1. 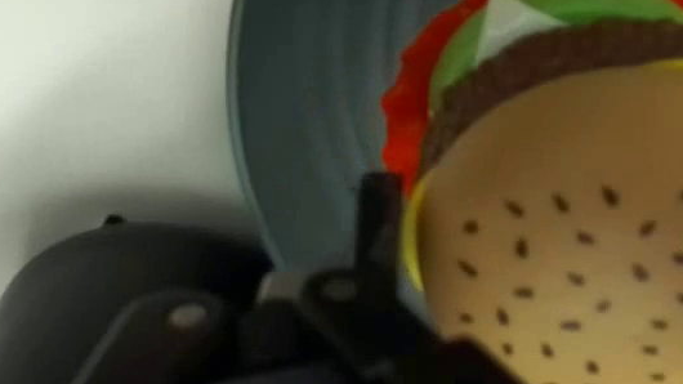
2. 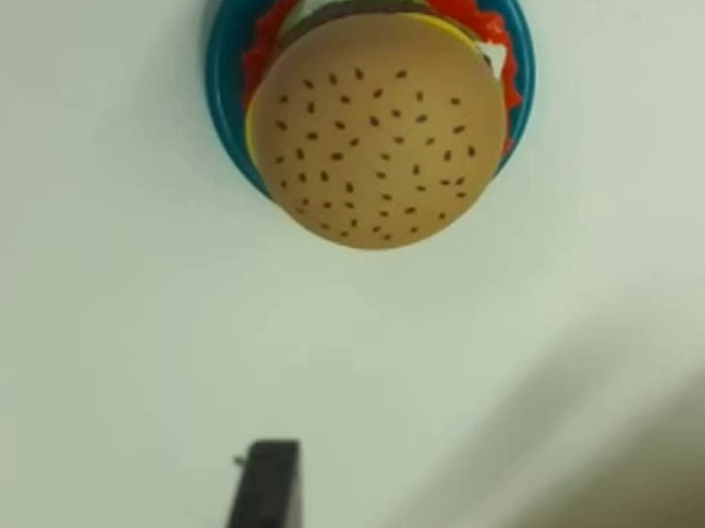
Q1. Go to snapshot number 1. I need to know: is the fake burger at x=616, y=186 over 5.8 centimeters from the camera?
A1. yep

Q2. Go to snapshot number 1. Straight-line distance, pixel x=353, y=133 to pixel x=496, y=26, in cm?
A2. 9.1 centimeters

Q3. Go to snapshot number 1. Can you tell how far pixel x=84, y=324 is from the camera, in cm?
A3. 24.3 centimeters or so.

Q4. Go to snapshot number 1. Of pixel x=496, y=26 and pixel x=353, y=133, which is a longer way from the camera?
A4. Pixel x=353, y=133 is deeper.

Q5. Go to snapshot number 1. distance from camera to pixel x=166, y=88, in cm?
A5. Maybe 25.4 centimeters.

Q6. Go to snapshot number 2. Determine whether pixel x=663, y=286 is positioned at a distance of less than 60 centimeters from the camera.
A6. yep

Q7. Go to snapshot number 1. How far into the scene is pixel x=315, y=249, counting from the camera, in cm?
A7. Approximately 24.5 centimeters.

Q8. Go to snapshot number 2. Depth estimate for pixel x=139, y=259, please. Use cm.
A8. About 38.0 centimeters from the camera.

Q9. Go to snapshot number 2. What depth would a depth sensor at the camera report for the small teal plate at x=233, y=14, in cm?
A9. The small teal plate at x=233, y=14 sits about 33.4 centimeters away.

